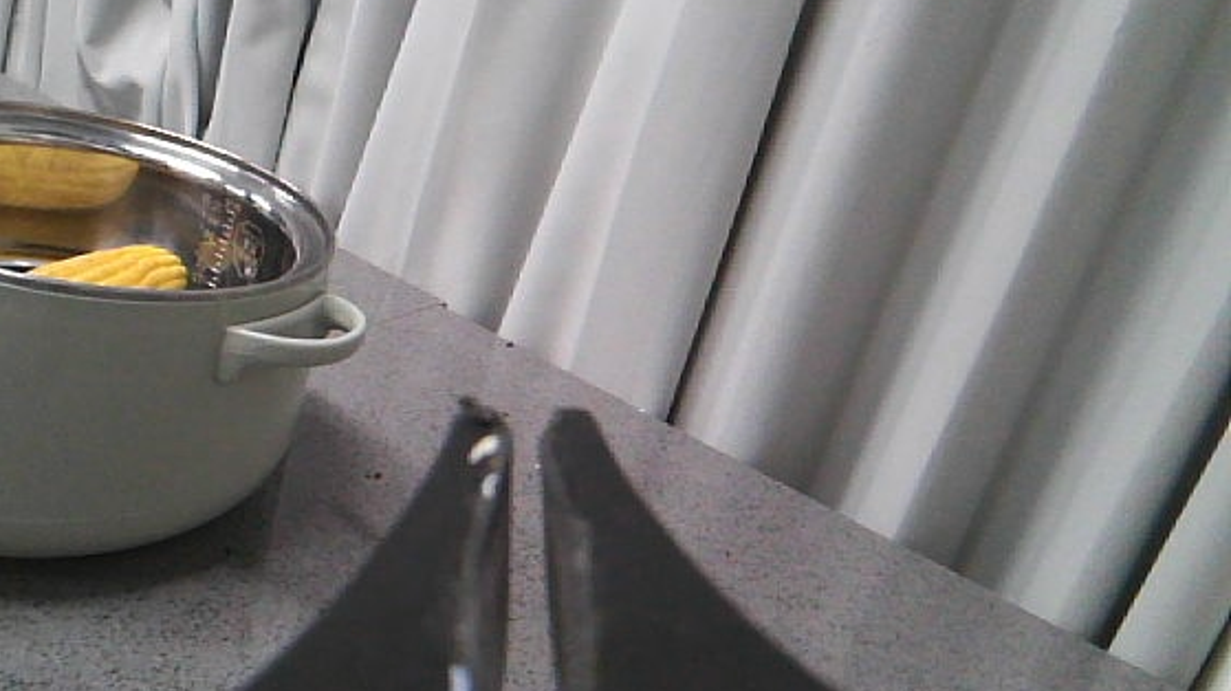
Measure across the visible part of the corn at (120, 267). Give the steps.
Actual size ~ 8.1 cm
Opposite edges: (36, 267), (186, 267)
Apparent size = 186 - 36 = 150 px
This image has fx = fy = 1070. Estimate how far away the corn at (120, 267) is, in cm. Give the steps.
Depth = focal length * actual size / apparent size = 1070 * 8.1 / 150 = 57.8 cm
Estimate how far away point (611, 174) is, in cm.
79.7
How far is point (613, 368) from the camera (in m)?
0.812
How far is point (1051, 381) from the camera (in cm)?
71.3
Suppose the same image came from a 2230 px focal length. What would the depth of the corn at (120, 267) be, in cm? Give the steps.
Depth = focal length * actual size / apparent size = 2230 * 8.1 / 150 = 120.4 cm
